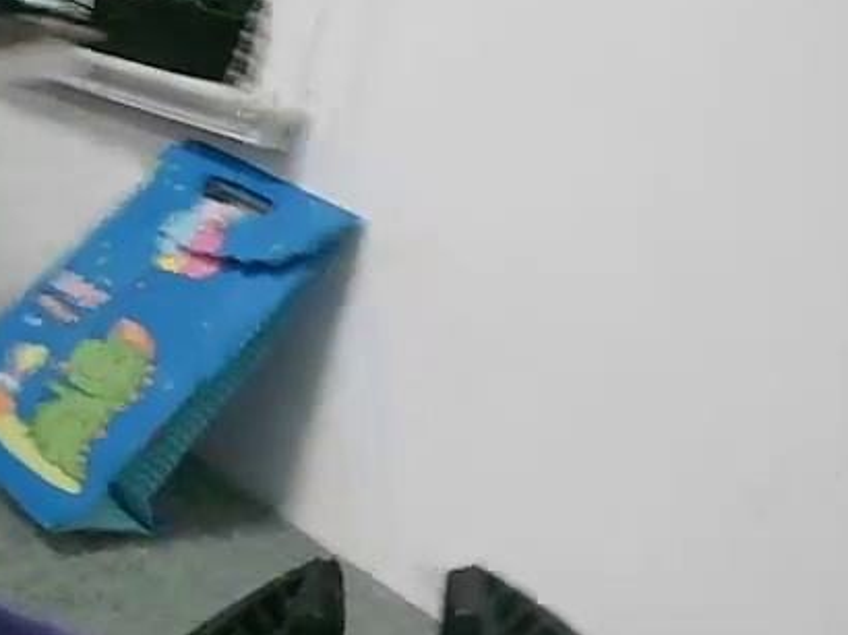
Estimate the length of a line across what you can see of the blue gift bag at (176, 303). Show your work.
Real size ≈ 28.7 cm
Opposite edges: (5, 489), (286, 185)
Size in the image = √((286 - 5)² + (489 - 185)²) = 414 px
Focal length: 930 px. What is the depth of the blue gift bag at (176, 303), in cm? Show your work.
Distance from the camera = focal length × real size / size in the image = 930 × 28.7 / 414 = 64.5 cm
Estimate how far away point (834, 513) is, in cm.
43.0
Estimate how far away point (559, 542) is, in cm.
52.0
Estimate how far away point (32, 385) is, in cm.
63.6
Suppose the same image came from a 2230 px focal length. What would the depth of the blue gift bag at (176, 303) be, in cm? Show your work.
Distance from the camera = focal length × real size / size in the image = 2230 × 28.7 / 414 = 154.6 cm
